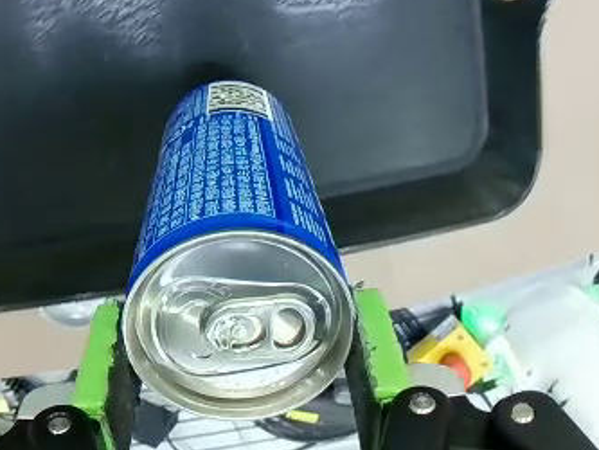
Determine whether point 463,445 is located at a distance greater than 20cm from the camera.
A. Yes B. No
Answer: B. No
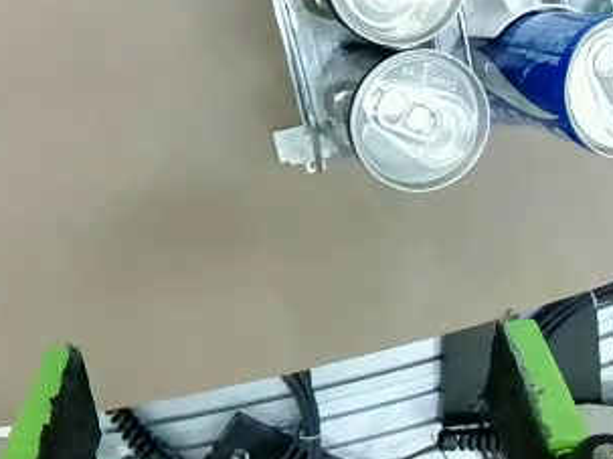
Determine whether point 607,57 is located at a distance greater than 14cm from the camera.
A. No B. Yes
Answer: B. Yes
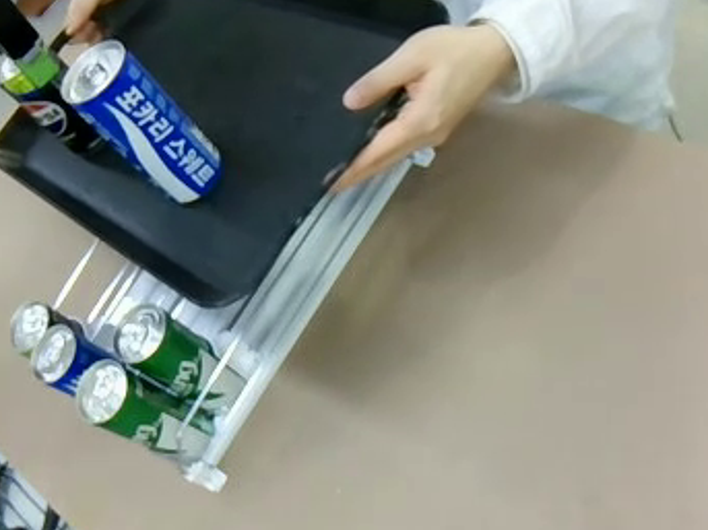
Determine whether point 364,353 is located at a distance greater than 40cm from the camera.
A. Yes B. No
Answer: A. Yes
